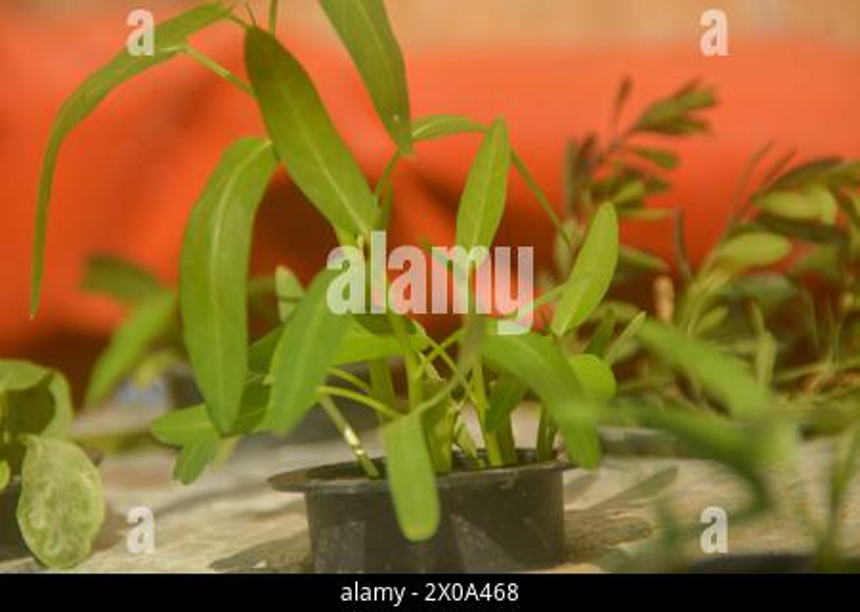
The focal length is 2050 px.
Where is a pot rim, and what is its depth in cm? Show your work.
Pixel: (379, 484)
Edges: (268, 480), (574, 465)
Size in the image = √((574 − 268)² + (480 − 465)²) = 306 px
Actual size ≈ 6.1 cm
Distance = focal length × actual size / size in the image = 2050 × 6.1 / 306 = 40.9 cm
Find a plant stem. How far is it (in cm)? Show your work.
Pixel: (482, 417)
Edges: (474, 366), (497, 465)
Size in the image = √((497 − 474)² + (465 − 366)²) = 102 px
Actual size ≈ 2.1 cm
Distance = focal length × actual size / size in the image = 2050 × 2.1 / 102 = 42.2 cm
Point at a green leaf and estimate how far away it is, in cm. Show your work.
Pixel: (222, 274)
Edges: (218, 427), (241, 140)
Size in the image = √((241 − 218)² + (427 − 140)²) = 288 px
Actual size ≈ 5.4 cm
Distance = focal length × actual size / size in the image = 2050 × 5.4 / 288 = 38.4 cm
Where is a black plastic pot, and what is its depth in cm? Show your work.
Pixel: (461, 536)
Edges: (270, 482), (560, 521)
Size in the image = √((560 − 270)² + (521 − 482)²) = 293 px
Actual size ≈ 5.9 cm
Distance = focal length × actual size / size in the image = 2050 × 5.9 / 293 = 41.3 cm
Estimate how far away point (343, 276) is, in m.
0.388
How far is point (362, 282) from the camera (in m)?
0.392
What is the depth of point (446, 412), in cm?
41.7
